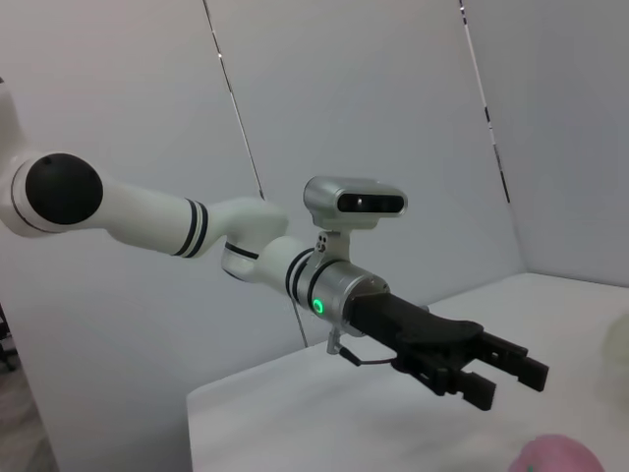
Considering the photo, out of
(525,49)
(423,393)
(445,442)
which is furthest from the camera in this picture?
(525,49)

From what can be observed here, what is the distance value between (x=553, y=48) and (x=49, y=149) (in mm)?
708

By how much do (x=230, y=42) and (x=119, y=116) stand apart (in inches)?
7.79

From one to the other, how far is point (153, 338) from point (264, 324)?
0.17 metres

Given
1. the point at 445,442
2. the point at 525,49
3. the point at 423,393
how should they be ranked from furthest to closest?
the point at 525,49
the point at 423,393
the point at 445,442

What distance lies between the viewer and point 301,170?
94.4 centimetres

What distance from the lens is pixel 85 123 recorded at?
857 mm

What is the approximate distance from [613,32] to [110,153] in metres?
0.68

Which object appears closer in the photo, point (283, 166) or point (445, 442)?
point (445, 442)

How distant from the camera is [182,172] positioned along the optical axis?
89.7 centimetres

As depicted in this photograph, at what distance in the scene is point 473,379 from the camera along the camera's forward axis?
42.9 centimetres

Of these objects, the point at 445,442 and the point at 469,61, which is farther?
the point at 469,61

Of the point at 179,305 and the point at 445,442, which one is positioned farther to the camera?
the point at 179,305

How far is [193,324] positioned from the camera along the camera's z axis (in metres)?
0.92

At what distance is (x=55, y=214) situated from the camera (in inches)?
19.15

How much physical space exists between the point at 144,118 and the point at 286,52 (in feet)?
0.78

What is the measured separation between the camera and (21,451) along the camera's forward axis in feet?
7.37

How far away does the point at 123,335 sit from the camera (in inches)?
35.25

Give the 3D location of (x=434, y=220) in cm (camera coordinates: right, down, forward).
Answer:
(19.3, -2.8, 100.9)

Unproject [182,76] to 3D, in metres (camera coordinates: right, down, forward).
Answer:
(-0.206, -0.239, 0.886)

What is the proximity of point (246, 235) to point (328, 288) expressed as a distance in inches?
5.47

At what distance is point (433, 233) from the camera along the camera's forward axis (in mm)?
1010

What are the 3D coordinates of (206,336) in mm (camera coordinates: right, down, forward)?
(-178, 155, 929)
